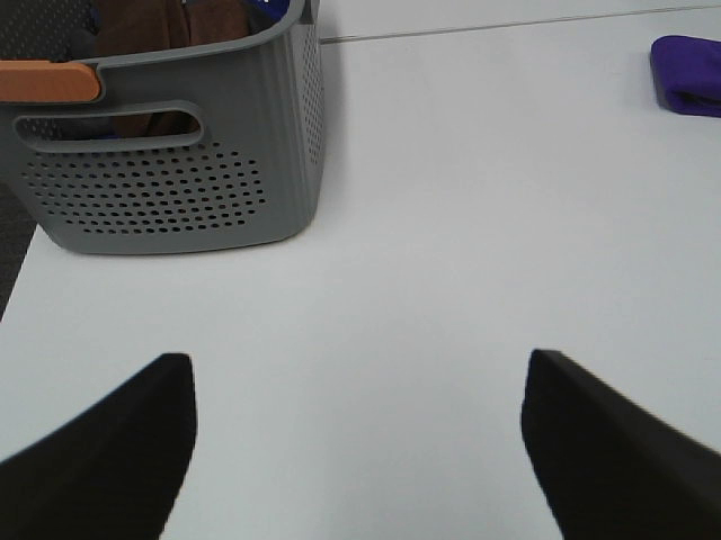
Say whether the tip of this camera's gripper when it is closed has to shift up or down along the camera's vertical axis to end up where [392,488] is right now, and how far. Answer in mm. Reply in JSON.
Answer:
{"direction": "down", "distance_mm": 119}

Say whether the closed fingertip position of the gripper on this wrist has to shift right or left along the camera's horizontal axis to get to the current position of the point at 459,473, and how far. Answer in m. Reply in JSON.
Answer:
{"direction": "right", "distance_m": 0.063}

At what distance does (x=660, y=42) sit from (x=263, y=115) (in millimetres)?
490

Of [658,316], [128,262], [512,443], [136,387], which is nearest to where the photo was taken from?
[136,387]

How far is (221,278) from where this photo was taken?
18.31 inches

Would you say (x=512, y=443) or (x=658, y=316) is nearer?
(x=512, y=443)

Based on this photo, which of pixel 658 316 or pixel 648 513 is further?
pixel 658 316

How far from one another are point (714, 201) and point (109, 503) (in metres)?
0.540

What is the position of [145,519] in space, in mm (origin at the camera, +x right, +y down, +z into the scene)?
(-36, 47, 96)

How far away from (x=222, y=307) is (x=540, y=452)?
1.192ft

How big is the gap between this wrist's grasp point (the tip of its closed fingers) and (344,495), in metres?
0.256

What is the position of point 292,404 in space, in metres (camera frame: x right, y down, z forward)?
(-0.046, 0.111, 0.387)

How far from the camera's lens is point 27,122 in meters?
0.379

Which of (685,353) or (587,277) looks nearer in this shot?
(685,353)

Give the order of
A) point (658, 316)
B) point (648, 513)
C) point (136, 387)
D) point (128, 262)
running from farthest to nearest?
point (128, 262), point (658, 316), point (136, 387), point (648, 513)

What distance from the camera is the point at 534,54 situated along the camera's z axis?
66.1cm

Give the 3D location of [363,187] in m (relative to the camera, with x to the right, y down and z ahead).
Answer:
(0.005, -0.055, 0.527)

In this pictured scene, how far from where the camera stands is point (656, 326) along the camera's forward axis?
1.344 feet

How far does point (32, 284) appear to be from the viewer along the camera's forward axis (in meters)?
0.473

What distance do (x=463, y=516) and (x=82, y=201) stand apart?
0.346 metres

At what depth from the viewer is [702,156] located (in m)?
0.527

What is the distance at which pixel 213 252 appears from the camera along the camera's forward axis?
1.588 ft

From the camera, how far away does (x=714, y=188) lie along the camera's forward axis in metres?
0.500

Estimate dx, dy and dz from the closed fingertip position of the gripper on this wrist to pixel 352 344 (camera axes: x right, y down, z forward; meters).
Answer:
(-0.005, 0.043, 0.295)

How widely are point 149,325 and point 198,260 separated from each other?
70mm

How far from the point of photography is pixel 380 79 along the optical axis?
64.4 centimetres

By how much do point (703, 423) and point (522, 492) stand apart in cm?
12.9
